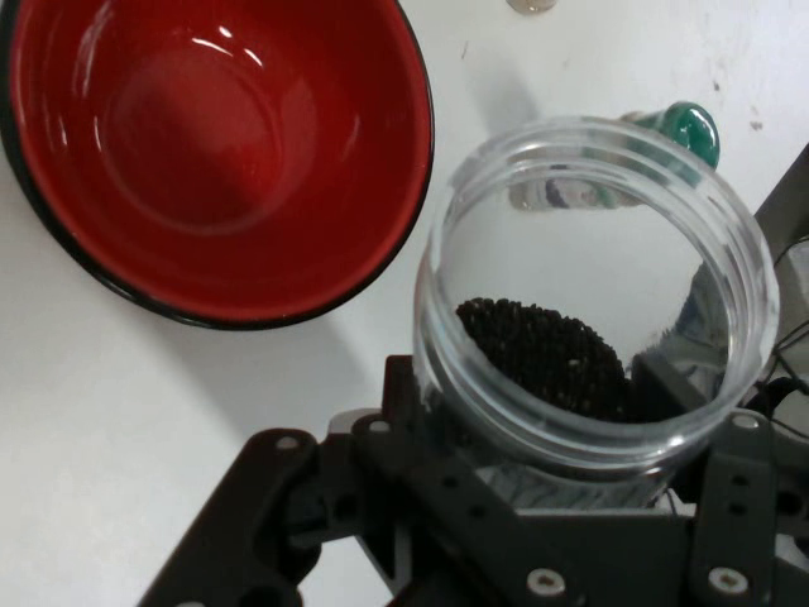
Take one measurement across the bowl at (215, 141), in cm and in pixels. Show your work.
Physical size ≈ 15.0 cm
Opposite edges: (10, 165), (431, 165)
Apparent size = 431 − 10 = 421 px
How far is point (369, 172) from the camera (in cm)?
31.6
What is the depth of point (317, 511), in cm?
13.3
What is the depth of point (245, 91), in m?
0.322
